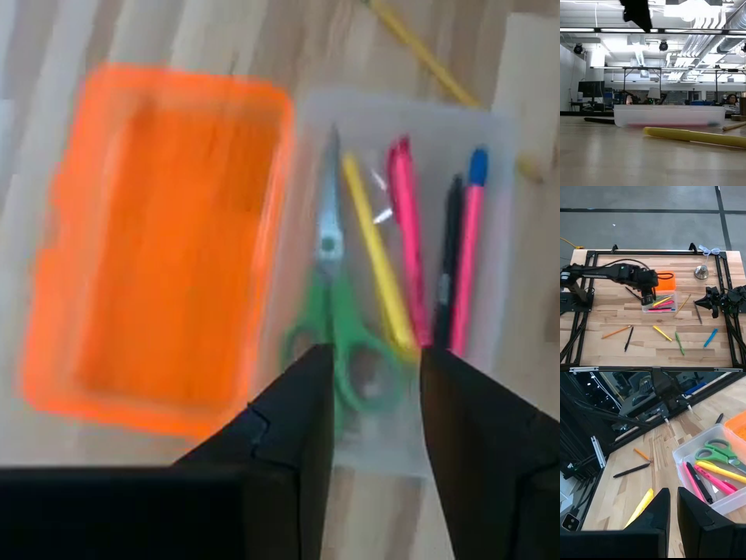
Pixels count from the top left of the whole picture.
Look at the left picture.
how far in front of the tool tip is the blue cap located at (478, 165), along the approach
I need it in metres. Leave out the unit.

0.229

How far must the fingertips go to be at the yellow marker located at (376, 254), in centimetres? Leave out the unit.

20.8

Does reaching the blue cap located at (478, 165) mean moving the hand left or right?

right

